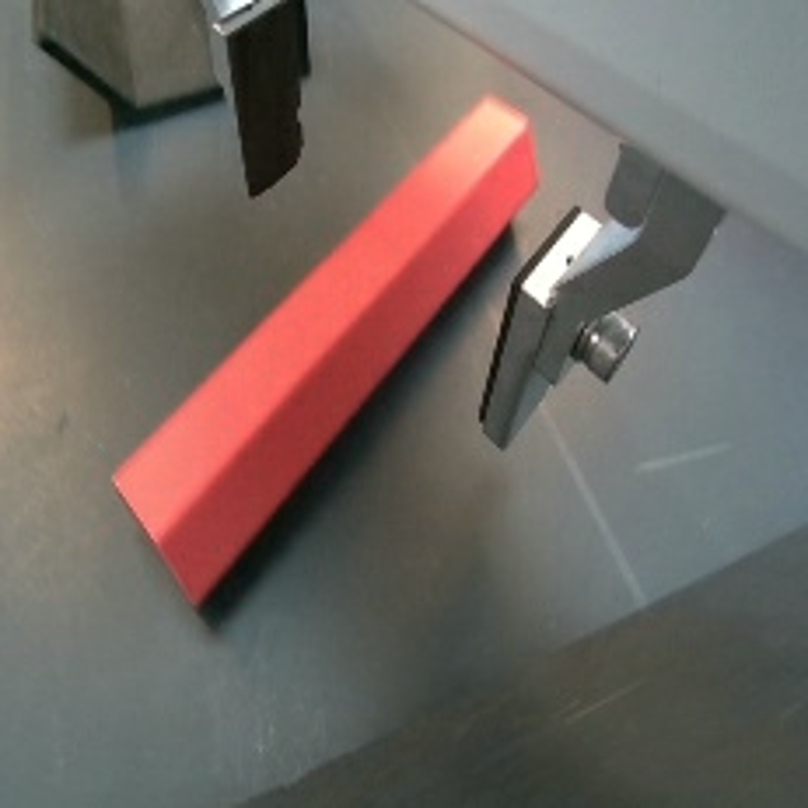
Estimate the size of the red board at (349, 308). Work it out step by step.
Real size ~ 14.8 cm
Edges: (154, 543), (513, 113)
Size in pixels = sqrt((513 - 154)**2 + (543 - 113)**2) = 560 px
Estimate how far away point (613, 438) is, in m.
0.158
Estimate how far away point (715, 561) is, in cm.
14.1
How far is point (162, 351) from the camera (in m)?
0.177
